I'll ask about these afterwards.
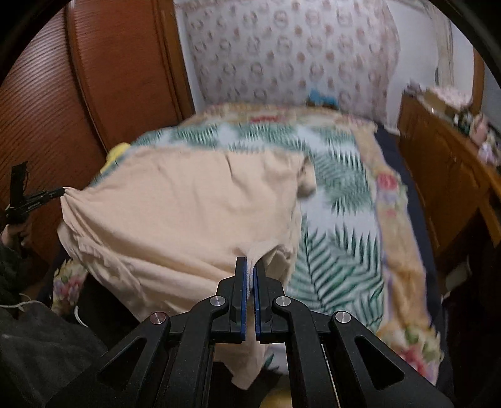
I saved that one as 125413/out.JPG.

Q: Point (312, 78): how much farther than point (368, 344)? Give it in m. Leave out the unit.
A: 1.51
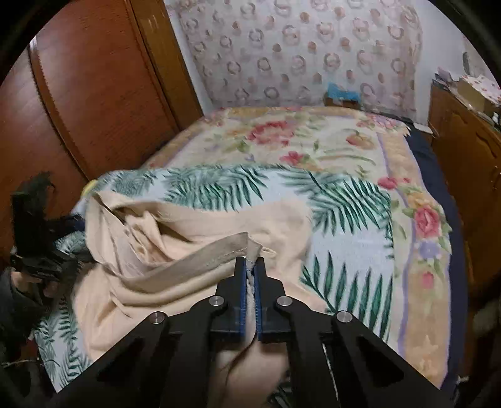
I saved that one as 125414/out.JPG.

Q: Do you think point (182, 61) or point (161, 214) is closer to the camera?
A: point (161, 214)
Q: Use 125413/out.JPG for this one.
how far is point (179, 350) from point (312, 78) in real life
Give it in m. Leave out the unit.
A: 2.16
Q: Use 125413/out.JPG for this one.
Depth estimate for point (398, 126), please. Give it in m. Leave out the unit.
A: 1.47
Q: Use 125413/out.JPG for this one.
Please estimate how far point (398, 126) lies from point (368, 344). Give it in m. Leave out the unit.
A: 2.30
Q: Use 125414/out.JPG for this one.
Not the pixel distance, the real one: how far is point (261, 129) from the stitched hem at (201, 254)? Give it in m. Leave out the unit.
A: 0.94
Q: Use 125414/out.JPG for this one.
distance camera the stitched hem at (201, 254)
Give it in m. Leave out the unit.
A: 0.12
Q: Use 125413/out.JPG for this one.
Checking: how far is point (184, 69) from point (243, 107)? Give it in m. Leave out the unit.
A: 1.12
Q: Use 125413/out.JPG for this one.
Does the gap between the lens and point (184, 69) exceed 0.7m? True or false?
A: True
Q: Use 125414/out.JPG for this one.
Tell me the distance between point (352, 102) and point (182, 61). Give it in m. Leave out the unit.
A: 1.65
